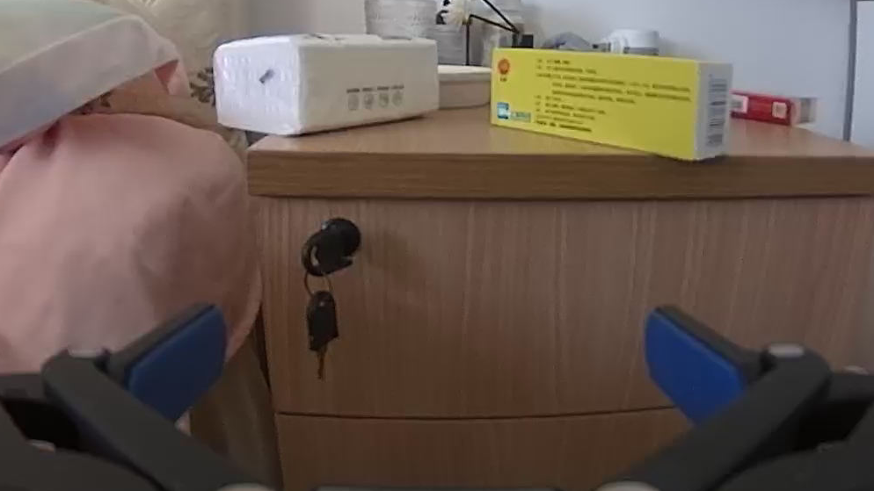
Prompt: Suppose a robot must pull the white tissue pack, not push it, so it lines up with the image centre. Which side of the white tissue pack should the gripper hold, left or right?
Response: right

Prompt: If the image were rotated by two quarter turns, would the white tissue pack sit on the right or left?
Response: right

